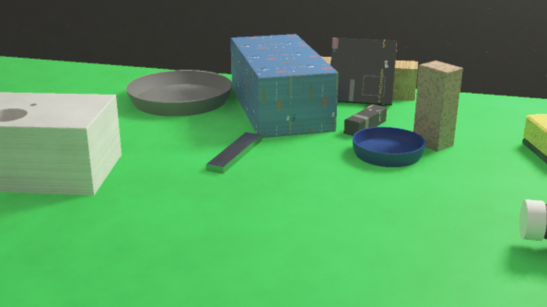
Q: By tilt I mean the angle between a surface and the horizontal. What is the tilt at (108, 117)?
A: 90°
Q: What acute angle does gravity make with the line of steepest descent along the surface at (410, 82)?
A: 0°
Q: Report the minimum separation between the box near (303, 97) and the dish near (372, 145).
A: 4.0 centimetres
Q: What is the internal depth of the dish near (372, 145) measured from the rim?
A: 1.2 centimetres
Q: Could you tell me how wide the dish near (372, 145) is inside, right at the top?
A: 6.8 centimetres
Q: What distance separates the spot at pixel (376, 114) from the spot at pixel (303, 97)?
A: 8.8 centimetres
